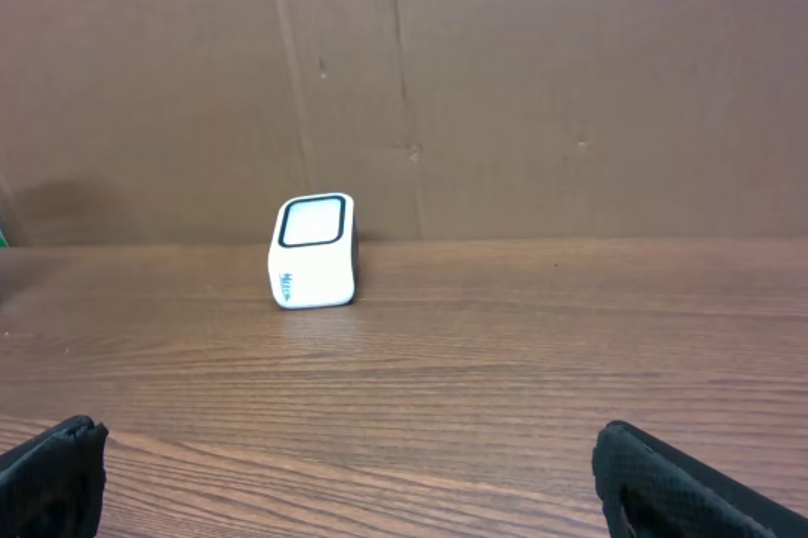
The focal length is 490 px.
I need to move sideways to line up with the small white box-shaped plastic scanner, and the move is 2.1in left.
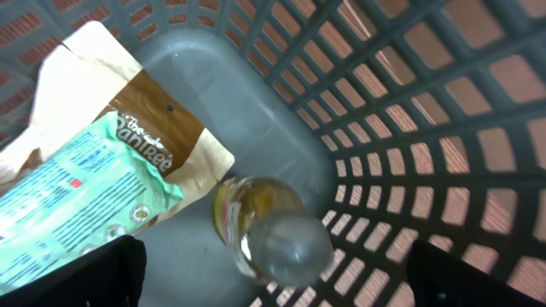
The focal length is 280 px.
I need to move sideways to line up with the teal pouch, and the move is 4.6in left.
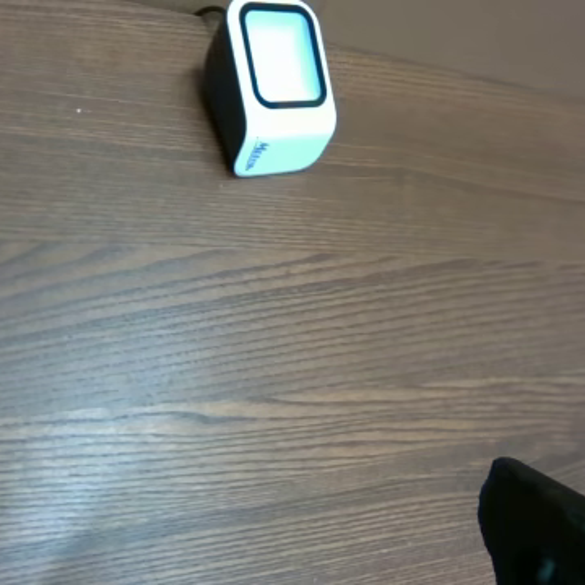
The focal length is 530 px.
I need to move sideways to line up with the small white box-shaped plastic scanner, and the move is 1.3in right.
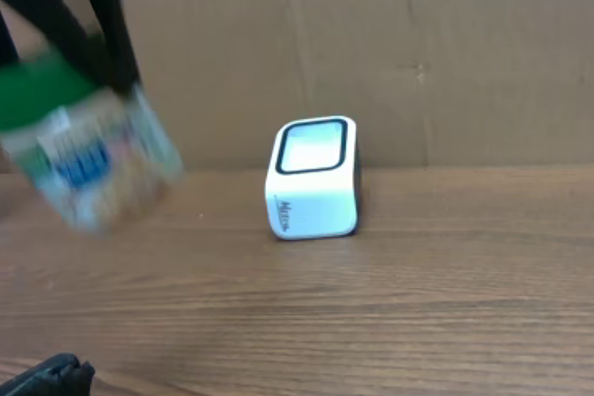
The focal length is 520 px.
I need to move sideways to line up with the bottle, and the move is 5.0in left.
